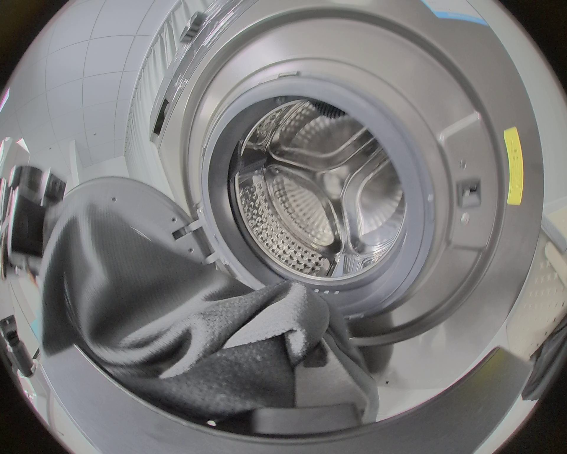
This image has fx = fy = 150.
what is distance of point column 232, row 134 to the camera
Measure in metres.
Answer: 0.195 metres
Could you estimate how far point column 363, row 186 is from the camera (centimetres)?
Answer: 36.9 centimetres
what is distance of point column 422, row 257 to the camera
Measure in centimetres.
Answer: 10.8 centimetres
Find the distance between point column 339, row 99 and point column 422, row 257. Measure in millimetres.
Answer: 152 millimetres
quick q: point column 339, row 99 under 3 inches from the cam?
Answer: No
